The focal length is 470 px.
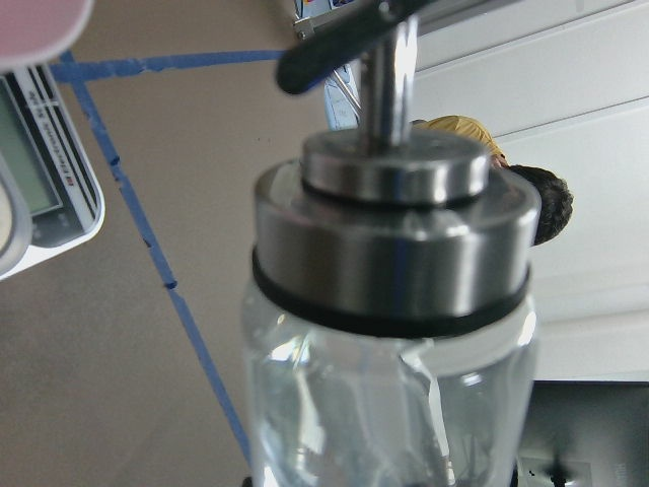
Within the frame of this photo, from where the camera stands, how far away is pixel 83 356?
21.7 cm

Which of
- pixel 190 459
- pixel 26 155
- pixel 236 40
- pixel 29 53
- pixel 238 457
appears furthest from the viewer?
pixel 236 40

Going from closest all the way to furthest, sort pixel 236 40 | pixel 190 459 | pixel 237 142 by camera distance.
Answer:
pixel 190 459 → pixel 237 142 → pixel 236 40

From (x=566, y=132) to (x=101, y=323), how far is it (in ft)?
7.930

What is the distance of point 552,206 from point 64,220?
121.7 cm

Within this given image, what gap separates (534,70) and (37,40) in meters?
2.454

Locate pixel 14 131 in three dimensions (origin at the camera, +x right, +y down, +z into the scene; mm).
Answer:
(-124, -44, 186)

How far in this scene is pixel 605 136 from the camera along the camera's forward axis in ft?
7.145

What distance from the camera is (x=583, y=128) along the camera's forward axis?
219.5 cm

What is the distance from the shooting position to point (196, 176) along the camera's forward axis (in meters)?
0.327

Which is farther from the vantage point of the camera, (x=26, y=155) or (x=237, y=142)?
(x=237, y=142)

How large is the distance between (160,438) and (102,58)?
21.4 cm

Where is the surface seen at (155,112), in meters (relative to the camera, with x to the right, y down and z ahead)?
(-0.109, -0.083, 0.301)

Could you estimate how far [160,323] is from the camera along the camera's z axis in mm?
267

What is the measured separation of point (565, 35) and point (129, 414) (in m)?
2.430

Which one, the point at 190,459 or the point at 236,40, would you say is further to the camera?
the point at 236,40

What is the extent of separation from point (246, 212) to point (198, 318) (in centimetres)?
11.2

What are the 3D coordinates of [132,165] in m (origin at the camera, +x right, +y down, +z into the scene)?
(-0.112, -0.044, 0.272)

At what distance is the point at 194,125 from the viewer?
13.32 inches

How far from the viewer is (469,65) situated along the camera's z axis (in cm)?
226.2

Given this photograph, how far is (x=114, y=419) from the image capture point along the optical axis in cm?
22.5

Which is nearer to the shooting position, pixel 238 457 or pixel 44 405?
pixel 44 405

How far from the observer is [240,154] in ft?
1.288
